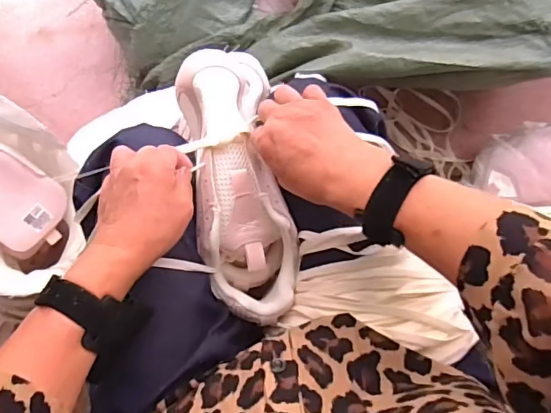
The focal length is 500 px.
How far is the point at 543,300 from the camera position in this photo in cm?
26.5

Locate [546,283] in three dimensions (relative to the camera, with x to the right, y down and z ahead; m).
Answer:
(0.134, 0.038, 0.267)

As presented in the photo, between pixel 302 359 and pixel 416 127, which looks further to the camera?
pixel 416 127

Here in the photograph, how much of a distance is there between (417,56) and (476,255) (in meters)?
0.427

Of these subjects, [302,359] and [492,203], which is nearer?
[492,203]

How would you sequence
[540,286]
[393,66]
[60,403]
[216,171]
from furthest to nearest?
[393,66]
[216,171]
[60,403]
[540,286]

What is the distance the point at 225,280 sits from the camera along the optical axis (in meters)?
0.472

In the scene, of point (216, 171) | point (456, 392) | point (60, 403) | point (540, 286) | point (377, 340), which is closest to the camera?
point (540, 286)

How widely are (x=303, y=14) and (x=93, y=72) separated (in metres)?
0.445

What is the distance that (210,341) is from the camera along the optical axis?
435 millimetres

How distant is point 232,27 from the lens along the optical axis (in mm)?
728

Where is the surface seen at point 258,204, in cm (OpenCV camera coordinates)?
(-1.7, -0.3, 45.4)

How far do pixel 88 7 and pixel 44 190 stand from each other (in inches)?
19.67

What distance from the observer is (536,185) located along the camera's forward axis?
74.1 centimetres

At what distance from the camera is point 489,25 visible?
664 mm

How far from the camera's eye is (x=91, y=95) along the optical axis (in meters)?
0.938

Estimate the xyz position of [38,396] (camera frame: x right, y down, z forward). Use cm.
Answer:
(-13.9, 11.0, 29.0)

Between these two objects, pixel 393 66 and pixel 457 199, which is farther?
pixel 393 66

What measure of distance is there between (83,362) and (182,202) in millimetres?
133

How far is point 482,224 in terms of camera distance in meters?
0.299

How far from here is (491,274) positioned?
0.290m

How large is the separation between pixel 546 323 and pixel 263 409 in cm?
17.7

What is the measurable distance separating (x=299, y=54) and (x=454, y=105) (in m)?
0.366
